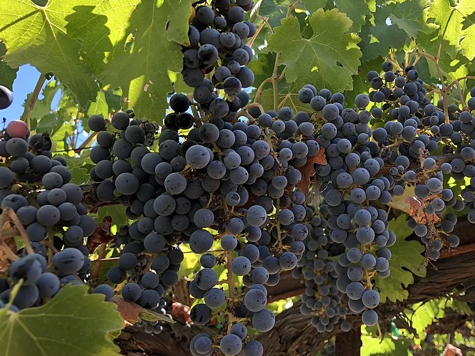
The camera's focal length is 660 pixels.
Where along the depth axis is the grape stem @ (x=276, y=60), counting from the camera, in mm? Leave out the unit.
502
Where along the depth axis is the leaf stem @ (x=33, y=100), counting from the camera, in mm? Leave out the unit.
456
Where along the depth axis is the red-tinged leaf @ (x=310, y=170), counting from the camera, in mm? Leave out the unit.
433
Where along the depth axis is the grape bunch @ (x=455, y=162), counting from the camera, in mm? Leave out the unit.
501
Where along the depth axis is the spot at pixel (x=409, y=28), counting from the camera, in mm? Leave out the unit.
566
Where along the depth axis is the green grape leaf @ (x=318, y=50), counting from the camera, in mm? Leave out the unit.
505
